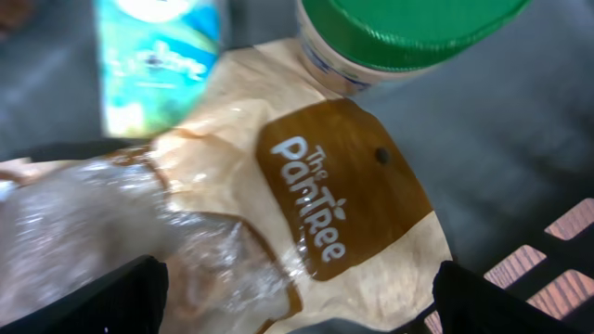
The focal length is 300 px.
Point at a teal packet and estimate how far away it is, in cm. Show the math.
Position in the image: (160, 33)
Opposite edges: (99, 69), (212, 69)
Size in the image = 212 − 99 = 113 px
Actual size ≈ 4.7 cm
Distance from the camera = focal length × actual size / size in the image = 300 × 4.7 / 113 = 12.5 cm
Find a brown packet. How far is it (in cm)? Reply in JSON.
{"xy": [279, 158], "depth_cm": 12.6}
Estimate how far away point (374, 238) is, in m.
0.130
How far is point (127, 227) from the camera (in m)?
0.124
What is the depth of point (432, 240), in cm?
14.4
